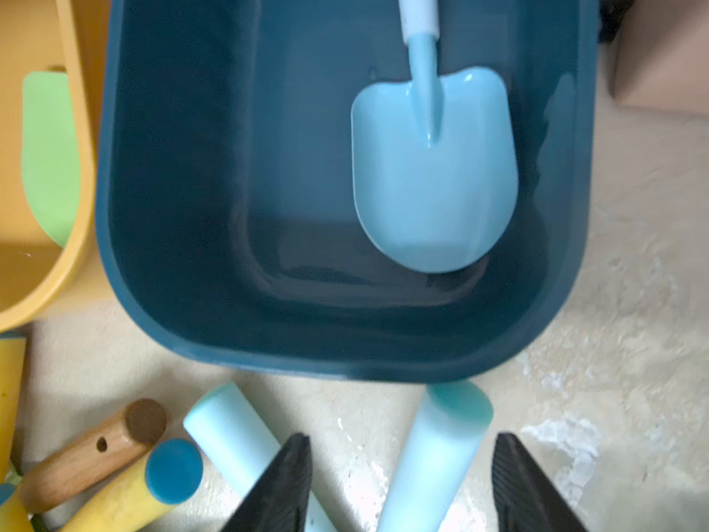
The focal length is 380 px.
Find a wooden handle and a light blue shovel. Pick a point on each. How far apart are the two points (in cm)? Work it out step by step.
Wooden handle: at (117, 442), depth ≈ 16.6 cm
Light blue shovel: at (432, 129), depth ≈ 16.6 cm
Gap in the image plane ≈ 18.9 cm
Depth gap = 16.6 - 16.6 = 0.0 cm
Straight-line distance = √(gap in the image plane² + depth gap²) = √(18.9² + 0.0²) = 18.9 cm
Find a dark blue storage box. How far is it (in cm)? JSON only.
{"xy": [256, 21], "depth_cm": 19.4}
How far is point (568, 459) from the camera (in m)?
0.170
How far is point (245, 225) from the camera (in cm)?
18.7
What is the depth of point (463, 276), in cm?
17.2
